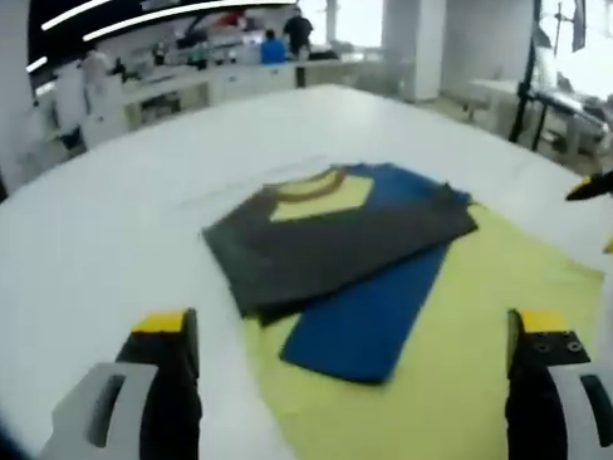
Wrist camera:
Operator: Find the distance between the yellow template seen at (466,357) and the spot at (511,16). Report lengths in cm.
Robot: The straight-line distance between the yellow template seen at (466,357) and the spot at (511,16) is 507.0 cm.
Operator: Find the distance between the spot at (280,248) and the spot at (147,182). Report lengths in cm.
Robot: The straight-line distance between the spot at (280,248) and the spot at (147,182) is 33.9 cm.
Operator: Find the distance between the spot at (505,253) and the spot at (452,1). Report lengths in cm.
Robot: The straight-line distance between the spot at (505,253) and the spot at (452,1) is 541.0 cm.
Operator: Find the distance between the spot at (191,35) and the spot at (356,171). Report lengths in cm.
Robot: The straight-line distance between the spot at (191,35) and the spot at (356,171) is 594.5 cm.
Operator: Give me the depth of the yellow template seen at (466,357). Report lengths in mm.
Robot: From the lens, the yellow template seen at (466,357) is about 173 mm away.
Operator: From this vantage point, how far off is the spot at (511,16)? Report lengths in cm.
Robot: From where the picture was taken, the spot at (511,16) is about 224.4 cm away.
